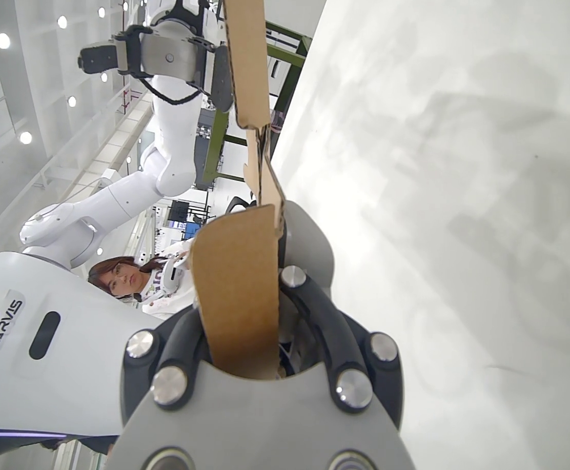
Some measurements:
**Question:** If I'm looking through this camera, how far away is the cardboard at (237, 285), in centimetres?
**Answer:** 7.1 centimetres

**Question:** If I'm looking through this camera, how far away is the spot at pixel (229, 342), in centimetres?
**Answer:** 7.7 centimetres

**Question:** If I'm looking through this camera, how far away is the spot at pixel (415, 350), in centimetres?
**Answer:** 22.5 centimetres

**Question:** If I'm looking through this camera, how far away is the spot at pixel (37, 254), in centimetres?
**Answer:** 42.5 centimetres

**Question:** If I'm looking through this camera, how far away is the spot at pixel (186, 152), in centimetres?
**Answer:** 47.2 centimetres

**Question:** If I'm looking through this camera, how far away is the spot at pixel (485, 152), in centimetres?
**Answer:** 17.6 centimetres

